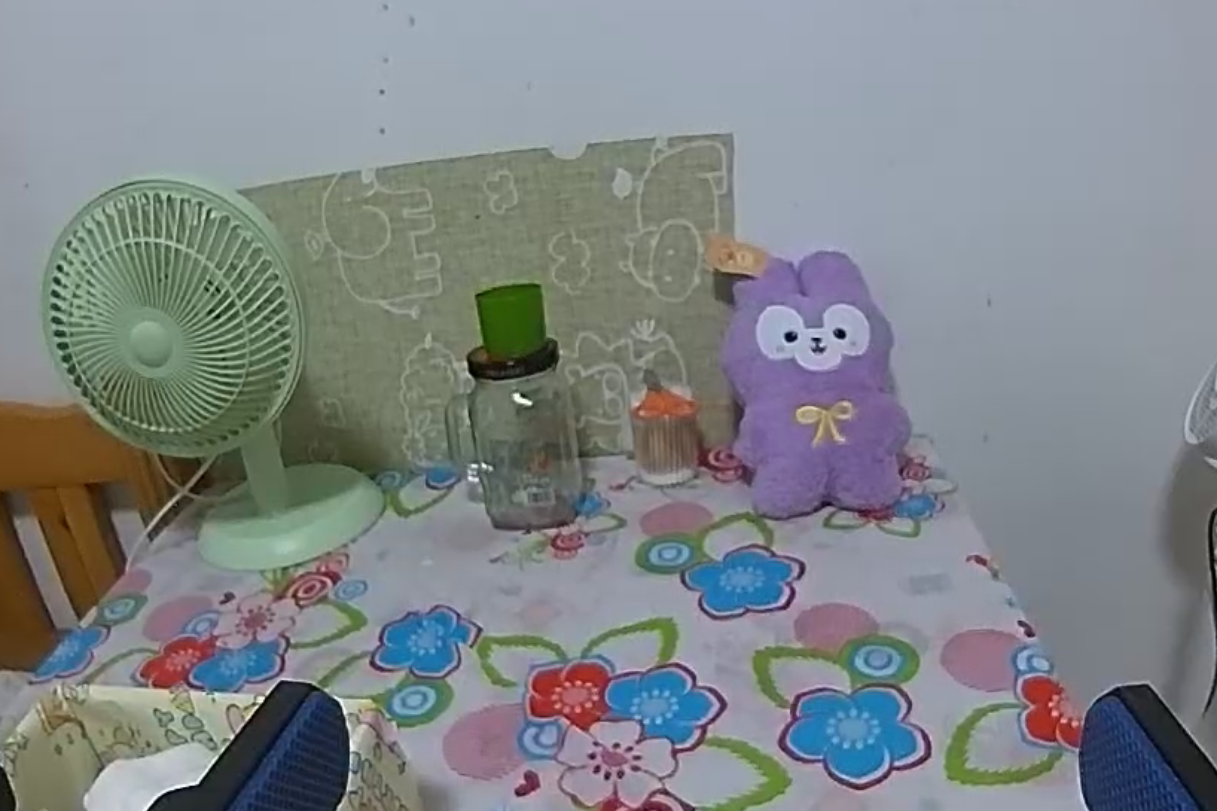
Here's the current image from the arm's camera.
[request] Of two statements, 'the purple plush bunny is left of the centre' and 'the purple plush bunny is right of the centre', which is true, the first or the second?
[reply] the second
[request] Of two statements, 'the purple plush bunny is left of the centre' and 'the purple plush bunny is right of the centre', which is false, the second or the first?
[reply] the first
